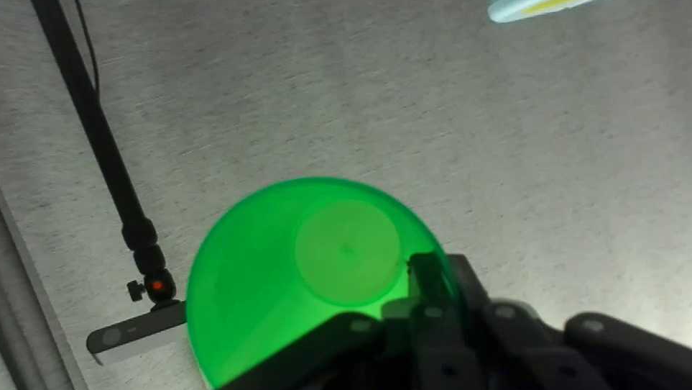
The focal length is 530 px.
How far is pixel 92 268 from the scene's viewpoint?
37.65 inches

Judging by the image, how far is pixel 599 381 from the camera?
0.094m

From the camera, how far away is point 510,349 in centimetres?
10.9

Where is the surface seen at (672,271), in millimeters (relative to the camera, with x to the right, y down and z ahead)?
(877, 207, 1418)

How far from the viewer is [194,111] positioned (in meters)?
1.036

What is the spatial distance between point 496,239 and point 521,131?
26.0 cm

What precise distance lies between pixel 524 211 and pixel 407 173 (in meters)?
0.319

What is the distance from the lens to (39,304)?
0.944 m

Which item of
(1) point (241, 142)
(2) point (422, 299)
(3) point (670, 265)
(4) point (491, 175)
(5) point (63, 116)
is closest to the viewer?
(2) point (422, 299)

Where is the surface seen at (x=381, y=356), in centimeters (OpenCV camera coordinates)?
(0.8, 3.7, 11.9)

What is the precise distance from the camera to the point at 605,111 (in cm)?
130.8

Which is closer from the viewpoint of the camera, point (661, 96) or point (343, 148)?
point (343, 148)

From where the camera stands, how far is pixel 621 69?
4.311ft

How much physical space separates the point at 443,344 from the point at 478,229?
1163mm

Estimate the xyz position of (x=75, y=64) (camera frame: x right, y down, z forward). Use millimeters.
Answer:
(-304, -146, 596)

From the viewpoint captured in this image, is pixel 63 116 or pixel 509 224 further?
pixel 509 224

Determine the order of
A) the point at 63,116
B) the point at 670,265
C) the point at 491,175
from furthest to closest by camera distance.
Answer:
the point at 670,265 > the point at 491,175 > the point at 63,116

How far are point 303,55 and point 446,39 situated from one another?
1.063 feet

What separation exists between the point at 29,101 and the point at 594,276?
1.305m

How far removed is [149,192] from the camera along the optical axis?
3.358 feet

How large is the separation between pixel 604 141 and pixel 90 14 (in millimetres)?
1170

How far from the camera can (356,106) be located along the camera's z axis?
1.128 m
